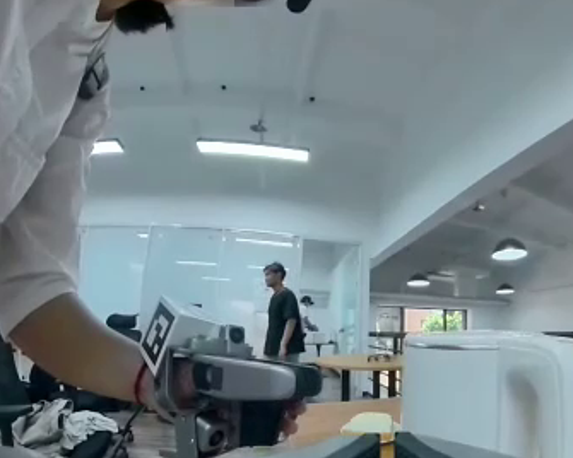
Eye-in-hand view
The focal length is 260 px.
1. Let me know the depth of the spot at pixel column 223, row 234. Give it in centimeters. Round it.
419 centimeters
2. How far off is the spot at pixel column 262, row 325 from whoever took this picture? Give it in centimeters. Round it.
373 centimeters
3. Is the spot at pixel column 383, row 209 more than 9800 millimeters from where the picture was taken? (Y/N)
N
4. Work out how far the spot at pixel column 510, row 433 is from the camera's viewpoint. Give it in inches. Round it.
3 inches
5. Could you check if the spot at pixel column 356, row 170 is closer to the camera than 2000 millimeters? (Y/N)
N
